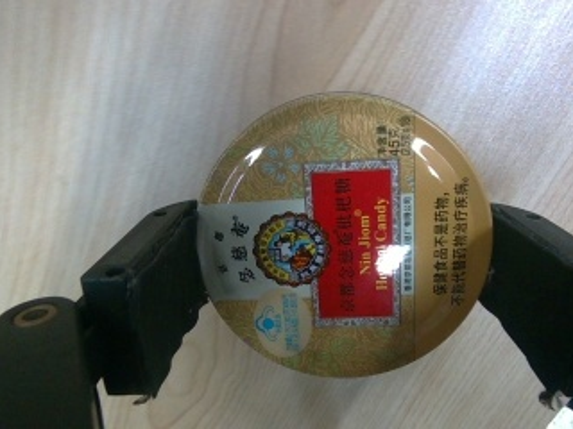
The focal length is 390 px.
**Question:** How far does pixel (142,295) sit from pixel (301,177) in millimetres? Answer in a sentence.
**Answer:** distance from pixel (301,177) to pixel (142,295) is roughly 39 millimeters

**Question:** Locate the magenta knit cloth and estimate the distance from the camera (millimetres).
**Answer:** This image doesn't seem to have a magenta knit cloth in it.

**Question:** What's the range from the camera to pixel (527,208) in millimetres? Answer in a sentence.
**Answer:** The distance from the camera to pixel (527,208) comes out to 113 millimeters.

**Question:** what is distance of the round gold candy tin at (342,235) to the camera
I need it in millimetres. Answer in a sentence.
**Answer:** The depth of the round gold candy tin at (342,235) is 86 millimeters.

